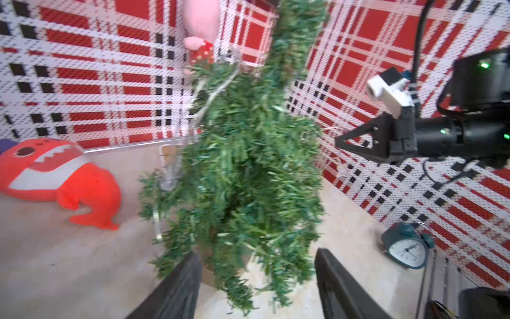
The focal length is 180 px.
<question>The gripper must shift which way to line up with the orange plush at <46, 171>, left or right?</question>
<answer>Confirmed: left.</answer>
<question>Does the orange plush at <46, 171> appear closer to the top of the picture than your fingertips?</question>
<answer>Yes.</answer>
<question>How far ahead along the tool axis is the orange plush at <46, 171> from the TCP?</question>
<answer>Something like 19.5 centimetres.</answer>
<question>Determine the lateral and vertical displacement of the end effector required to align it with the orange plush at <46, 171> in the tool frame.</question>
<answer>The gripper should go 35.2 centimetres left and 6.5 centimetres down.</answer>
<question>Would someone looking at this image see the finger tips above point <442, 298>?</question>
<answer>Yes.</answer>
